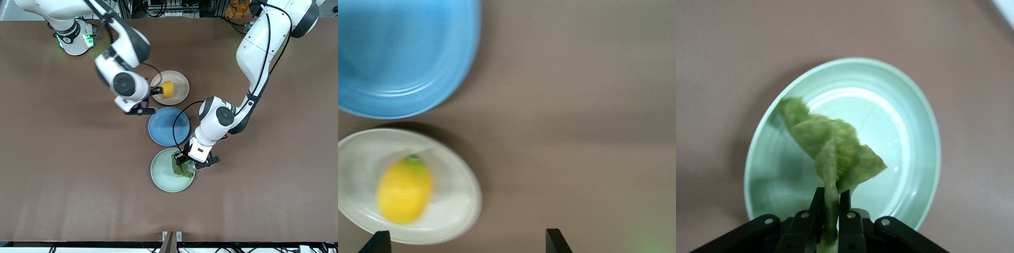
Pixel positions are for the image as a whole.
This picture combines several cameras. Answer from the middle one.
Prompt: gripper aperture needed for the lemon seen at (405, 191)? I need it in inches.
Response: 2.5 in

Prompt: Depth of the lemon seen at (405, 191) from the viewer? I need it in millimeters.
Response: 311 mm

